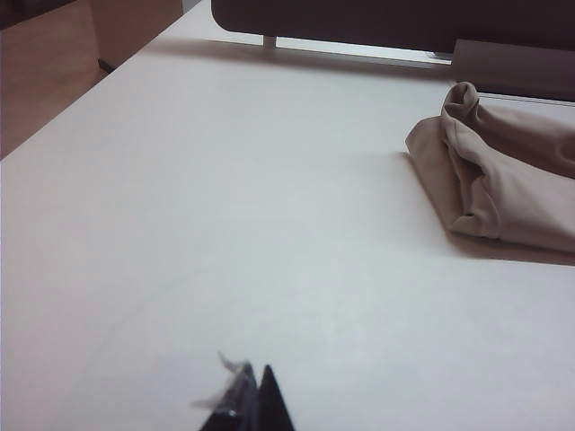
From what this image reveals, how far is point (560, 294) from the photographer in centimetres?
28.9

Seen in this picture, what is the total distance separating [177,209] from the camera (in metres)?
0.34

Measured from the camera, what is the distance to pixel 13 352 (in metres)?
0.23

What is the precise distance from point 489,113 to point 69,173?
0.40 metres

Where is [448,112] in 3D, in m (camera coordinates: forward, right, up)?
(0.403, 0.151, 0.102)

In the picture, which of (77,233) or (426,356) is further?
(77,233)

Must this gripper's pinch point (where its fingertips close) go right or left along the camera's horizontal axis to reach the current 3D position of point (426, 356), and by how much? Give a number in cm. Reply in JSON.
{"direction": "right", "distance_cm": 8.7}

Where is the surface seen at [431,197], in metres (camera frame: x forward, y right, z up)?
(0.378, 0.126, 0.017)

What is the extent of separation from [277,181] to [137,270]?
6.08 inches

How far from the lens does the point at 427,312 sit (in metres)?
0.27

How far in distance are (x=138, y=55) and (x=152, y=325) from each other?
54.0 centimetres

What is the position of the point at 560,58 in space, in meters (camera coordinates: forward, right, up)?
(0.678, 0.440, 0.262)

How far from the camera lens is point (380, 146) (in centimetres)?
45.6

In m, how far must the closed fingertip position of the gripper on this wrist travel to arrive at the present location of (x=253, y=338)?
0.15

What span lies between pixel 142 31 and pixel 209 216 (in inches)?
97.73

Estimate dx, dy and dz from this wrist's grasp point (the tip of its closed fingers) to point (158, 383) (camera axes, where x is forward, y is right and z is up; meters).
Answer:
(0.122, -0.063, -0.051)

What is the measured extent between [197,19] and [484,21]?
0.56m

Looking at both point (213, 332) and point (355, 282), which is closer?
point (213, 332)

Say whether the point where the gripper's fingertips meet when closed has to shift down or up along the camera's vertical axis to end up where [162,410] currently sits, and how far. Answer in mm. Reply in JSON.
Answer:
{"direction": "down", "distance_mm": 59}

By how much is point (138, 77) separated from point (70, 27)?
3.52 m

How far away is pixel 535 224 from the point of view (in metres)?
0.31

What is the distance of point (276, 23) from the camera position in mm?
701

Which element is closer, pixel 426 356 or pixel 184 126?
pixel 426 356

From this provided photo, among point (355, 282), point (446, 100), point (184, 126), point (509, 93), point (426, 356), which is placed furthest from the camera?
point (509, 93)

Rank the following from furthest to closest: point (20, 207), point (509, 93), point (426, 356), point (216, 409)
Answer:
point (509, 93) > point (20, 207) > point (426, 356) > point (216, 409)

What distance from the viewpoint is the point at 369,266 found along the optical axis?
0.30 meters

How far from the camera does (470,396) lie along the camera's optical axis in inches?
8.79
